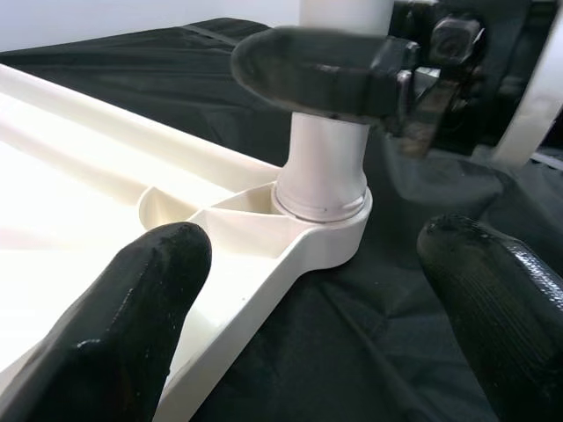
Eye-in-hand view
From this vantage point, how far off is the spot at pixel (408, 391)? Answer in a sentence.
The camera is 5.9 inches from the spot at pixel (408, 391).
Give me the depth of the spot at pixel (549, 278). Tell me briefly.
Maybe 2.5 inches.
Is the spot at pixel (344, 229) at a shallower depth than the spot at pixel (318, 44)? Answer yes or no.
no
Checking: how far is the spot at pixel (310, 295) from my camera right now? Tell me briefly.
Roughly 7.6 inches.
